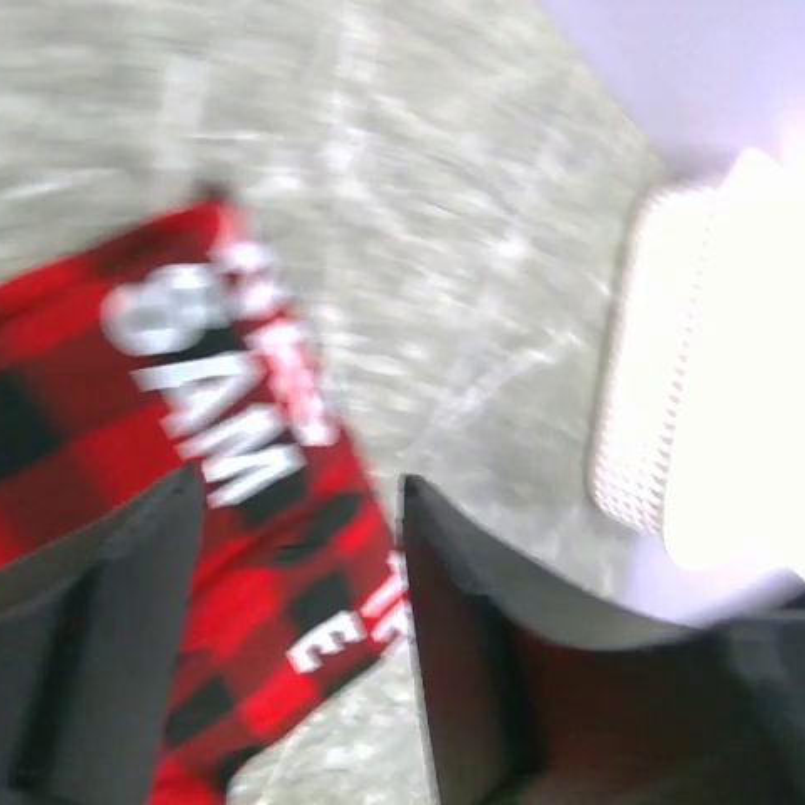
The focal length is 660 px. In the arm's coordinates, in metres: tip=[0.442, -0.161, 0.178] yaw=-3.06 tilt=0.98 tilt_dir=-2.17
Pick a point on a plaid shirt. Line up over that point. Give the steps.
Plaid shirt: pixel (19, 418)
Where the gripper would land: (84, 410)
Error right in the image ≈ -0.020 m
Error up in the image ≈ -0.001 m
Image right, in the arm's axes = (cos(yaw), sin(yaw)) = (cos(-3.06), sin(-3.06)) = (-0.997, -0.082)
Image up, in the arm's axes = (-sin(yaw), cos(yaw)) = (0.082, -0.997)
Move = error right * image right + error up * image up = -0.020 * (-0.997, -0.082) + (-0.001) * (0.082, -0.997) = (0.020, 0.003) m
New position = tip + move = (0.442, -0.161) + (0.020, 0.003) = (0.462, -0.158) m
Length of the move = sqrt(0.020^2 + 0.003^2) = 0.02022 m
Lined up already (within 0.02 m)? 0.02022 >= 0.02, so no
